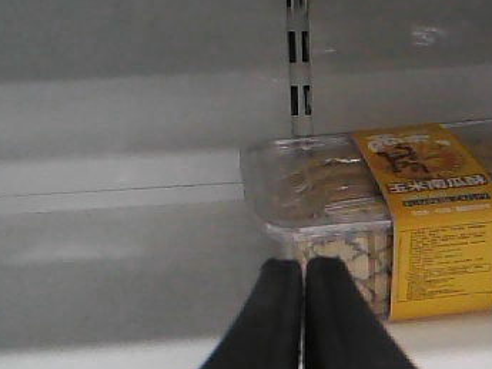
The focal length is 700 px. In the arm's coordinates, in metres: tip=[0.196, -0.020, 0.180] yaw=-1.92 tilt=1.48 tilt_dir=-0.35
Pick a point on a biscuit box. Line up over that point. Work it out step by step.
Biscuit box: pixel (431, 220)
Spot straight below the gripper: below the image
Gap right in the image ≈ 0.076 m
Gap up in the image ≈ 0.274 m
Image right, in the arm's axes = (cos(yaw), sin(yaw)) = (cos(-1.92), sin(-1.92)) = (-0.342, -0.940)
Image up, in the arm's axes = (-sin(yaw), cos(yaw)) = (0.940, -0.342)
Move = gap right × image right + gap up × image up = 0.076 × (-0.342, -0.940) + 0.274 × (0.940, -0.342) = (0.232, -0.165) m
Target = tip + move = (0.196, -0.020) + (0.232, -0.165) = (0.428, -0.185) m
Length of the move = √(0.232² + (-0.165)²) = 0.285 m
Lined up to begin with (within 0.02 m)? 0.285 ≥ 0.02, so no
